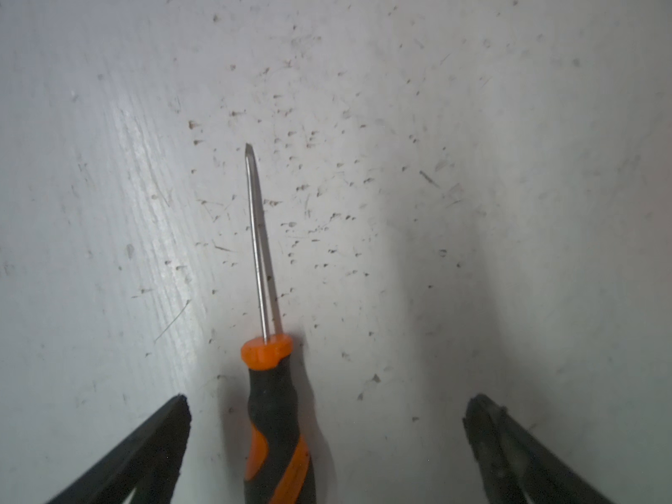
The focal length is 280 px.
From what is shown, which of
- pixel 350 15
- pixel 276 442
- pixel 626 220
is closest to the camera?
pixel 276 442

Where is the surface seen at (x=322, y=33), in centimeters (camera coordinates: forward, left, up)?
(12.1, 0.6, 8.9)

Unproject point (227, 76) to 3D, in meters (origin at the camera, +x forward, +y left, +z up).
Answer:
(0.115, 0.045, 0.068)

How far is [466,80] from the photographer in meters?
0.132

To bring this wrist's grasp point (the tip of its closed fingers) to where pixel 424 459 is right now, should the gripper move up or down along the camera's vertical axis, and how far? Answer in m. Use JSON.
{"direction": "down", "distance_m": 0.039}

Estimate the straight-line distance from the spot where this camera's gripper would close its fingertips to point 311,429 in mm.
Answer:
36

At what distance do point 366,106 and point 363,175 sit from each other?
2.9 centimetres

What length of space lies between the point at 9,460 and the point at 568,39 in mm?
294

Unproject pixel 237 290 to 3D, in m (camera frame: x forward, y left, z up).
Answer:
(0.116, 0.041, -0.015)

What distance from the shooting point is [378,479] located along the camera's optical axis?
0.416ft

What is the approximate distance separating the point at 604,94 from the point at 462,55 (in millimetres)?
78

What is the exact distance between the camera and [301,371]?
121 mm

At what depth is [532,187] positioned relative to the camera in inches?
5.42

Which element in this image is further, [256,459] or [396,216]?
[396,216]

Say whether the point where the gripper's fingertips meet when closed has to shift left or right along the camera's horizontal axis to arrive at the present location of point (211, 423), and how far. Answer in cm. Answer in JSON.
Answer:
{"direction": "left", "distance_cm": 4.8}

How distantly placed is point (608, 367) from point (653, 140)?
4.39 inches

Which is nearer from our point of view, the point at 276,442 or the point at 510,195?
the point at 276,442

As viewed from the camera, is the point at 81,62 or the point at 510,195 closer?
the point at 81,62

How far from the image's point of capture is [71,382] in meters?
0.107

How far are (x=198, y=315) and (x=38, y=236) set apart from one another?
0.065 m

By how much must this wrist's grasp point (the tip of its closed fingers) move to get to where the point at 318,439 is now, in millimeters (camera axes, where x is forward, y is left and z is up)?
(28, 4, -26)

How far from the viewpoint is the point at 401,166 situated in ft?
0.417

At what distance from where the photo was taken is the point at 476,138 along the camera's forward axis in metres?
0.133

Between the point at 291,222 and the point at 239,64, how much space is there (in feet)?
0.214

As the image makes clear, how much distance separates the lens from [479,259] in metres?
0.134

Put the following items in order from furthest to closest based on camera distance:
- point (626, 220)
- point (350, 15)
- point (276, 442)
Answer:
point (626, 220), point (350, 15), point (276, 442)

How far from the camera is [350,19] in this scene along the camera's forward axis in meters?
0.123
